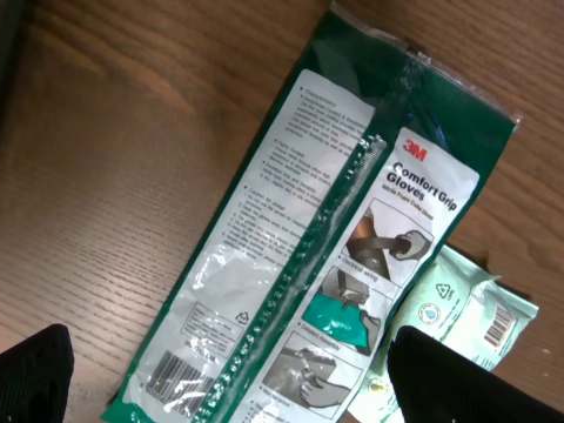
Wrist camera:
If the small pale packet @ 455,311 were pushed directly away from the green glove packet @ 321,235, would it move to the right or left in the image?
right

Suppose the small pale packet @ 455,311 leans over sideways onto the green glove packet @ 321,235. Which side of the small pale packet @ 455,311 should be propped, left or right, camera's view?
left

